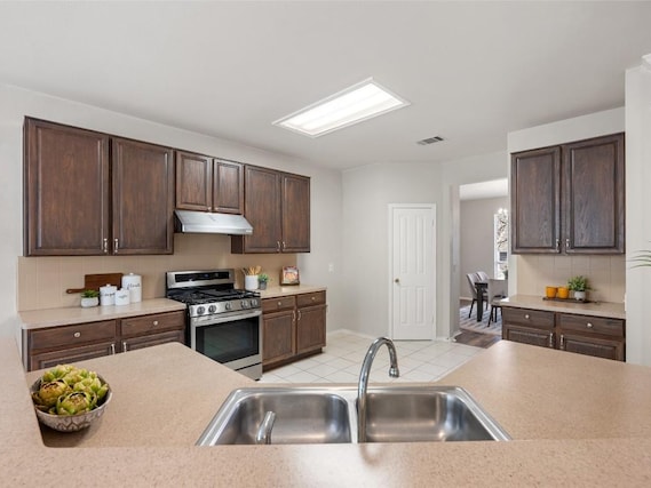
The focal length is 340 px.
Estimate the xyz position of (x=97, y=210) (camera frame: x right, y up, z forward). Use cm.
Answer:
(-191, 28, 291)

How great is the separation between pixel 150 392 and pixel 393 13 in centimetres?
217

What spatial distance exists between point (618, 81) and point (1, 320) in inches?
201

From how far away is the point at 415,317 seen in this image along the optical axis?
498cm

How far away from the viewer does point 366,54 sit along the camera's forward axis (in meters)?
2.21

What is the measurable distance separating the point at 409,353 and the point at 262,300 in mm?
2072

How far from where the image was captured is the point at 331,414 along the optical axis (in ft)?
4.20

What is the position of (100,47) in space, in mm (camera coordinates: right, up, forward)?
(-1423, 1248, 2185)

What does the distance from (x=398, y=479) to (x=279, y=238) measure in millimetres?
3798

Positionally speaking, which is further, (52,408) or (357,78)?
(357,78)

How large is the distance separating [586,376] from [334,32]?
2.19m

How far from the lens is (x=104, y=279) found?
10.5 ft

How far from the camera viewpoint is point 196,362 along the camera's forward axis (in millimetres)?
1641

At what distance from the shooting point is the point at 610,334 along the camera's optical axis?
265 centimetres

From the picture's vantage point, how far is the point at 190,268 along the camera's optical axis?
3819 millimetres

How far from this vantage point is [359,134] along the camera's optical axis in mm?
3777

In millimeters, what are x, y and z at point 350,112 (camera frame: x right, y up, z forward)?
(256, 1309, 3334)

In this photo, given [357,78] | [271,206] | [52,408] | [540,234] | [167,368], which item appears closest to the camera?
[52,408]

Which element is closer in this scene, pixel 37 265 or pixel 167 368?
pixel 167 368

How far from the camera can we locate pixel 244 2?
5.84 feet

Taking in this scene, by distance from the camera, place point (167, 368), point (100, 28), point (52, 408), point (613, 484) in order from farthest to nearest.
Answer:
point (100, 28) > point (167, 368) > point (52, 408) > point (613, 484)

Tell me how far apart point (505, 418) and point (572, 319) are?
2364 millimetres

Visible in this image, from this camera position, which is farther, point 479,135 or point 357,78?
point 479,135
